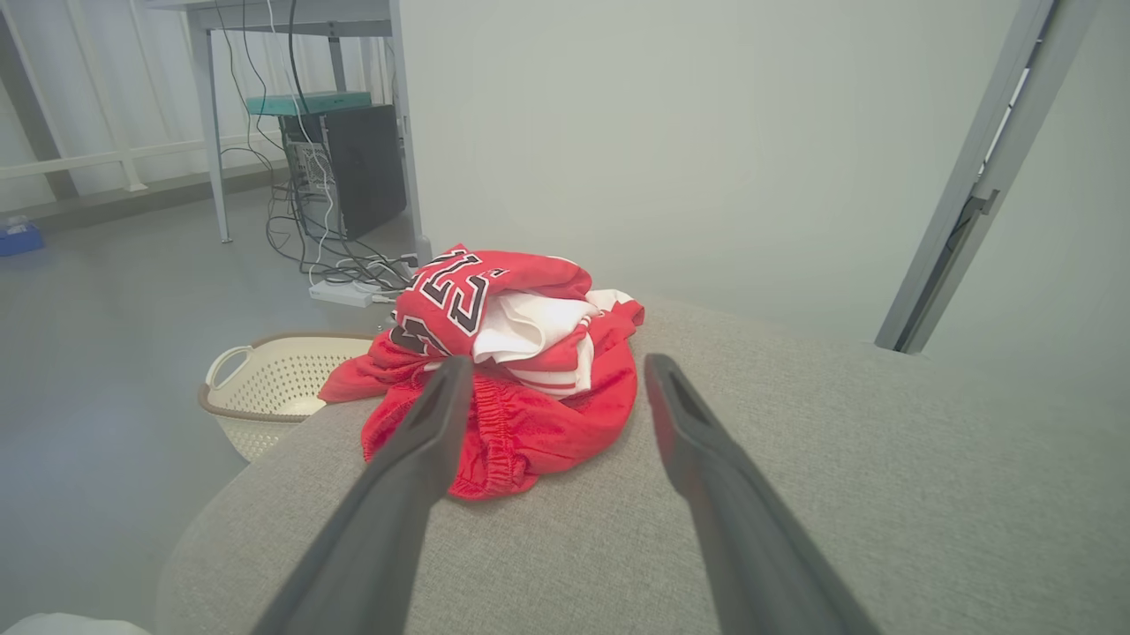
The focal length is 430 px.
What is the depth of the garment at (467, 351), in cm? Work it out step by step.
Actual size ~ 16.4 cm
Edge pixels: (401, 295), (591, 456)
Size in the image = sqrt((591 - 401)**2 + (456 - 295)**2) = 249 px
Depth = focal length * actual size / size in the image = 430 * 16.4 / 249 = 28.3 cm
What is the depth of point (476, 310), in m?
0.278
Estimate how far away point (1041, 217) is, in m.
0.547
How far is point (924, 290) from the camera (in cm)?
65.0
